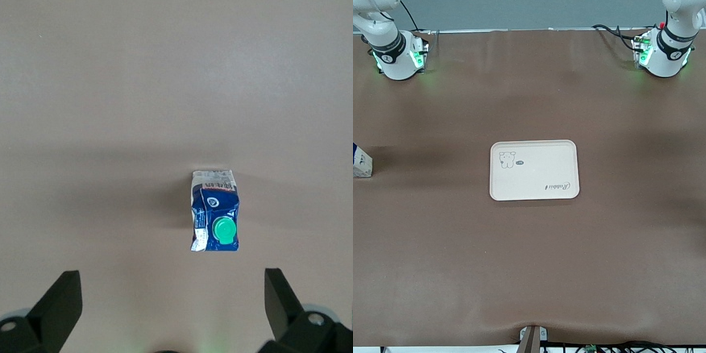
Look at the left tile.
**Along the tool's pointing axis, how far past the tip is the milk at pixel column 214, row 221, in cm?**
25.4 cm

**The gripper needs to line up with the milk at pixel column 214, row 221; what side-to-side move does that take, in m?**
0.042 m right

